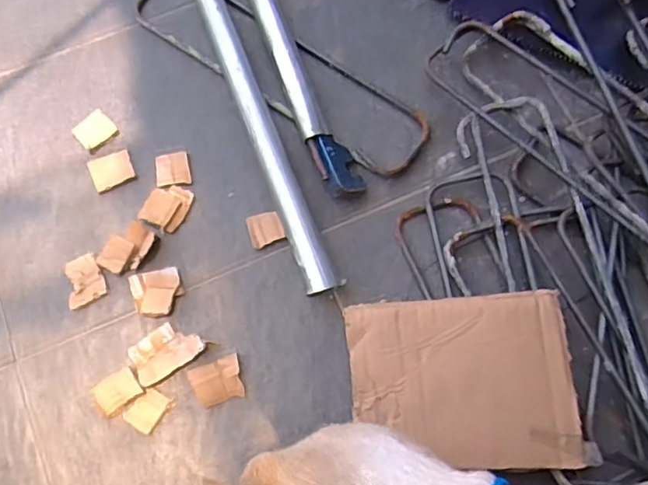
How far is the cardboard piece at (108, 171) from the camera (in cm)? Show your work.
Edge pixels: (91, 178), (132, 163)
Real size ≈ 4.5 cm
Apparent size = √((132 − 91)² + (178 − 163)²) = 44 px
Focal length ≈ 560 px
Distance from the camera = focal length × real size / apparent size = 560 × 4.5 / 44 = 57.3 cm
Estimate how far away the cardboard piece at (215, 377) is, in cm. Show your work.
Edge pixels: (188, 381), (239, 364)
Real size ≈ 4.9 cm
Apparent size = √((239 − 188)² + (381 − 364)²) = 54 px
Distance from the camera = focal length × real size / apparent size = 560 × 4.9 / 54 = 50.8 cm
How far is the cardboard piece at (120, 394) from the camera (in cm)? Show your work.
Edge pixels: (96, 404), (136, 378)
Real size ≈ 4.3 cm
Apparent size = √((136 − 96)² + (404 − 378)²) = 48 px
Distance from the camera = focal length × real size / apparent size = 560 × 4.3 / 48 = 50.2 cm
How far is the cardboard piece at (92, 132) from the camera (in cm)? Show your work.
Edge pixels: (80, 144), (110, 118)
Real size ≈ 4.1 cm
Apparent size = √((110 − 80)² + (144 − 118)²) = 40 px
Distance from the camera = focal length × real size / apparent size = 560 × 4.1 / 40 = 57.4 cm
